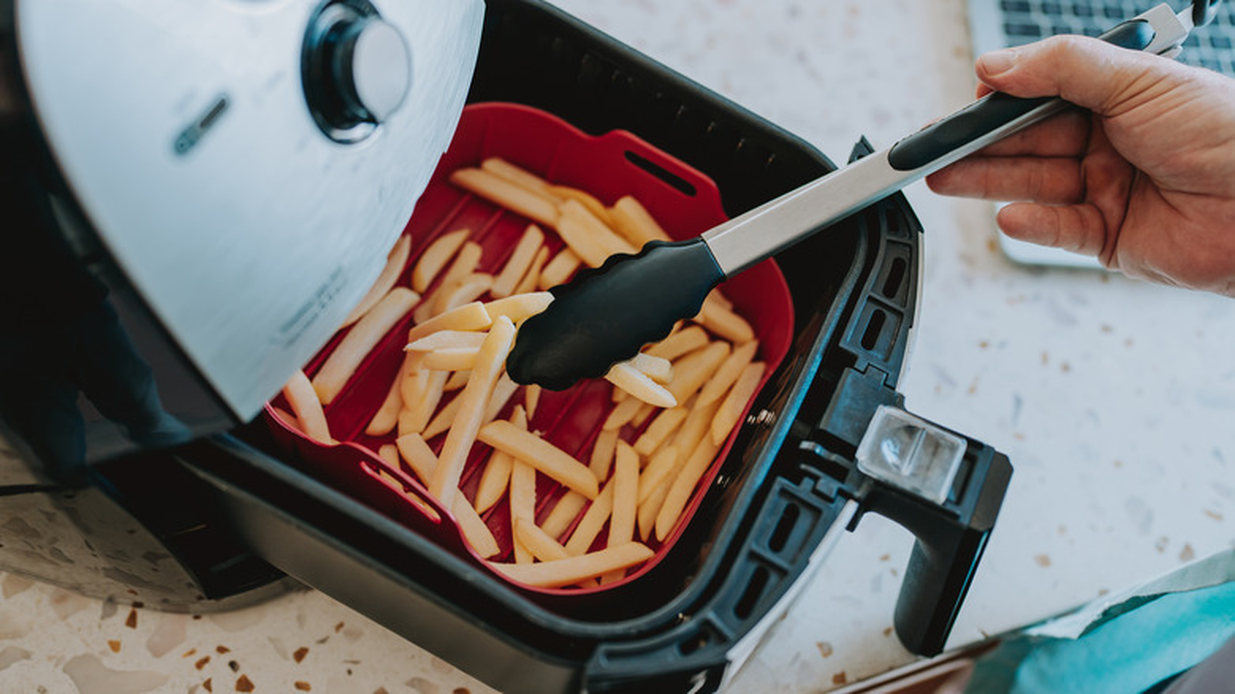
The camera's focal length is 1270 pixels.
For this image, determine the depth of the pile of french fries. Give it in centimetres. Just the number.
49.2
For this image, determine the depth of the raw potato fry at <471, 411>. Give it in centimetres. Just the number.
46.3
For this image, determine the depth of the red silicone basket insert. Give it in centimetres. Just the number.
55.7
For this image, determine the depth of point <885, 444>. Give it in centimetres. Just the number.
41.3
For this image, determine the depth of the black silicone tong tip. Give it in centimetres. Just the number.
44.6
For this image, determine the depth of the plastic latch. Give it in centimetres. Just the number.
41.0
Tell me the distance between the camera and point <148, 428>. Give it in centimetres. Just the number.
35.9
